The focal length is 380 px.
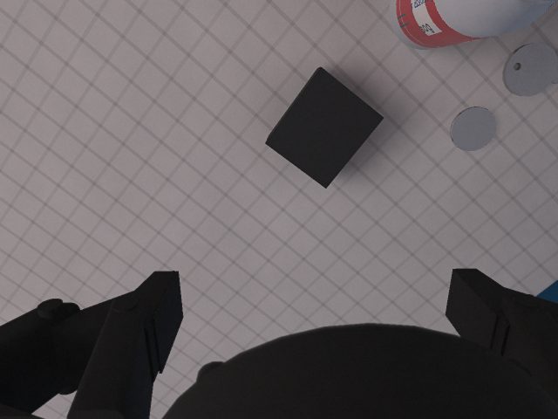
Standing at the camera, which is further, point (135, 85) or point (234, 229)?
point (234, 229)

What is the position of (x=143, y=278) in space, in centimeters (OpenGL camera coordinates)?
(-9.6, -4.9, -26.8)

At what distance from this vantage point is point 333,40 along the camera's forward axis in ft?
0.698

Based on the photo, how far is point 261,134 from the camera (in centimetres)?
23.1

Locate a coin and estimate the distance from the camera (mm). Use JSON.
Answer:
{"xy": [472, 128], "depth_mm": 224}

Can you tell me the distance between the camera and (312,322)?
10.80 inches

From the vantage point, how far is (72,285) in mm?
272

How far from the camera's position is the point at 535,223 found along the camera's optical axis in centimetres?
24.4

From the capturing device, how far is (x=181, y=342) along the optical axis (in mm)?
284

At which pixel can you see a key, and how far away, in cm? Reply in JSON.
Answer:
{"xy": [530, 69], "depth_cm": 21.1}

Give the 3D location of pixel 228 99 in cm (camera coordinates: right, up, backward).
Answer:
(-3.0, 6.6, -22.5)

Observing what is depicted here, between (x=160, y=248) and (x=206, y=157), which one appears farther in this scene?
(x=160, y=248)

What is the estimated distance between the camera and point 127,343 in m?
0.066

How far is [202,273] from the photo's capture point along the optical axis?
0.868 ft

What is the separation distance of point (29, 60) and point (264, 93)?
5.48 inches

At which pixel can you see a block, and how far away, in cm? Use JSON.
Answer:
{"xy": [323, 127], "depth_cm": 20.0}

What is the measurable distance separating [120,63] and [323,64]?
117mm

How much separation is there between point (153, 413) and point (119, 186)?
19.1 cm

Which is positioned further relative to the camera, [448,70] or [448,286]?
[448,286]

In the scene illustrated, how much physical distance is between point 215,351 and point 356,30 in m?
0.237
